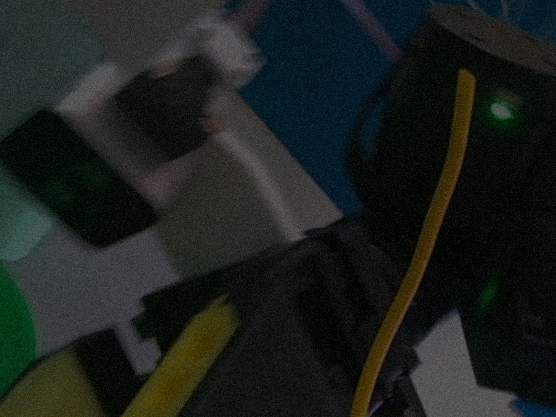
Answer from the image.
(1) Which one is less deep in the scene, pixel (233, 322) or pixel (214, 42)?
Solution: pixel (233, 322)
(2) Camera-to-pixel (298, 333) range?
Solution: 0.130 metres
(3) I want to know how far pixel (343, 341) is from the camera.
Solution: 0.146 metres
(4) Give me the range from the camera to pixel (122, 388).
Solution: 0.191 metres
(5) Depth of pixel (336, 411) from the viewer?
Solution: 0.130 metres
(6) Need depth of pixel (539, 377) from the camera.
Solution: 0.212 metres
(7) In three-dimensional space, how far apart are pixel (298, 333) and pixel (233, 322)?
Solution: 0.013 metres
